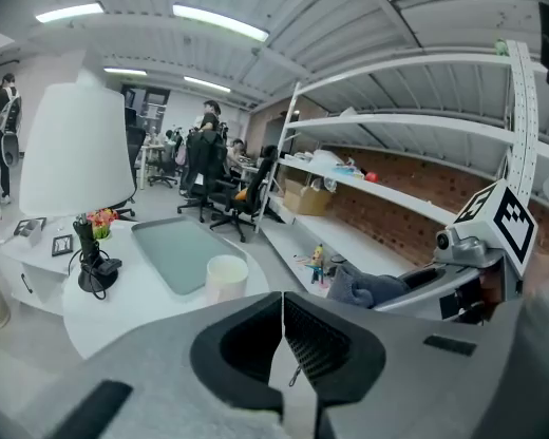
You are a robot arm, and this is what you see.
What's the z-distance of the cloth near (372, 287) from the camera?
The cloth near (372, 287) appears at a camera distance of 123 mm.

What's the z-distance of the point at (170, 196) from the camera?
The point at (170, 196) appears at a camera distance of 2352 mm.

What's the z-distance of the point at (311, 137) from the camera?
The point at (311, 137) appears at a camera distance of 1886 mm.

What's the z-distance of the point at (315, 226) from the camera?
The point at (315, 226) appears at a camera distance of 1200 mm.

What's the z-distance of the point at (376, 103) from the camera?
The point at (376, 103) appears at a camera distance of 1157 mm.

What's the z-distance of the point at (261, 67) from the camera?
The point at (261, 67) appears at a camera distance of 2543 mm.

